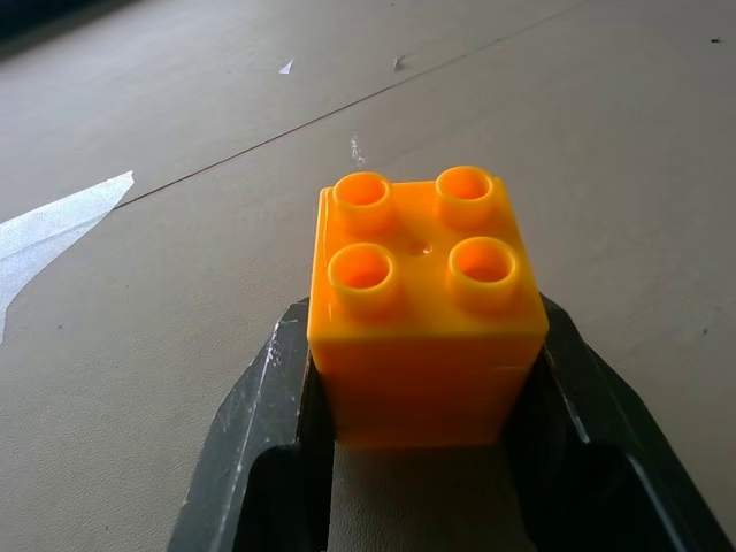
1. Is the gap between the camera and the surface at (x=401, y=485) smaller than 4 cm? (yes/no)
no
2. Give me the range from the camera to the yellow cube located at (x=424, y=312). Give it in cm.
Estimated at 6.3 cm.
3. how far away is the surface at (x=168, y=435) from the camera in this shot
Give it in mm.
The camera is 96 mm from the surface at (x=168, y=435).
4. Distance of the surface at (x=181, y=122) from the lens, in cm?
20.7 cm from the camera.
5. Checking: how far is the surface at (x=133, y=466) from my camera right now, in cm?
The depth is 9.3 cm.
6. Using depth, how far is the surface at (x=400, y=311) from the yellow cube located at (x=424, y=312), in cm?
It comes to 0.3 cm.
